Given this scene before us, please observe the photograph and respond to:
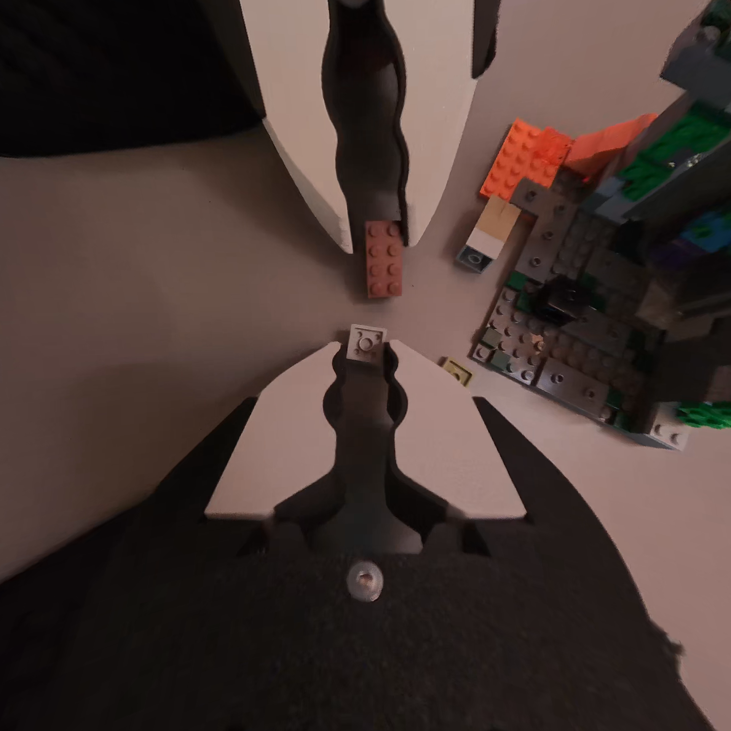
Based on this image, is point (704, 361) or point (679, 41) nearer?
point (679, 41)

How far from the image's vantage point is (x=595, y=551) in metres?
0.057

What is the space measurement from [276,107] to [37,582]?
197 mm

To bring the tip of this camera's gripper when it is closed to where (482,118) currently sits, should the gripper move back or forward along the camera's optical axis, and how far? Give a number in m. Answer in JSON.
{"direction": "forward", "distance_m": 0.024}

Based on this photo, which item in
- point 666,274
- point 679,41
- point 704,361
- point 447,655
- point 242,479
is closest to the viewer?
point 447,655

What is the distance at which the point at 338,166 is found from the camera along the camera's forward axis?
161 millimetres

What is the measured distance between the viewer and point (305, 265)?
6.09 inches

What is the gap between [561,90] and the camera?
172mm

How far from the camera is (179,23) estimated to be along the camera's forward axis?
0.145 m

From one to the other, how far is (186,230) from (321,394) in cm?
12.3

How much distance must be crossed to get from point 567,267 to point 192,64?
0.206m

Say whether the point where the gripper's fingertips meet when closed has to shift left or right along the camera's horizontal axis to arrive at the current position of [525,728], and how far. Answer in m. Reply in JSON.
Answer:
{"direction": "right", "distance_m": 0.019}

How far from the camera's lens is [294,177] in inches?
4.68

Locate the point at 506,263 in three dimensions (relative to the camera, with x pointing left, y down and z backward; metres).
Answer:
(-0.073, -0.053, -0.159)

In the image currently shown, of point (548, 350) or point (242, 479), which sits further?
point (548, 350)

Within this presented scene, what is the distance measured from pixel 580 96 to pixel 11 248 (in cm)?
30.8

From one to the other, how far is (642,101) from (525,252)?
0.121 metres

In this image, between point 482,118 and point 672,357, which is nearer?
point 672,357

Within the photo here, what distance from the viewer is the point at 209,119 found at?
15.2cm

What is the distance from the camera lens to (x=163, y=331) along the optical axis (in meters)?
0.148

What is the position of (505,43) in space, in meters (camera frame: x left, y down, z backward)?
(-0.080, -0.182, -0.174)

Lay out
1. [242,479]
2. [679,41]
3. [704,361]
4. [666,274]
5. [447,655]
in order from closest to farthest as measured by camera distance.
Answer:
1. [447,655]
2. [242,479]
3. [679,41]
4. [704,361]
5. [666,274]

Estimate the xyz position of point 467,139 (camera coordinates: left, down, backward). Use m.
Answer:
(-0.055, -0.123, -0.166)

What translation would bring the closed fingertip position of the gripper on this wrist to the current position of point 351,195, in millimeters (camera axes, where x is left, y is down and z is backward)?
(7, -80, -16)

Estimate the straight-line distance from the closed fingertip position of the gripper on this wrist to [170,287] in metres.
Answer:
0.100

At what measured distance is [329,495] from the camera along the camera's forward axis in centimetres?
7.1

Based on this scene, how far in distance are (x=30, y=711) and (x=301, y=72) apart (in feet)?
0.791
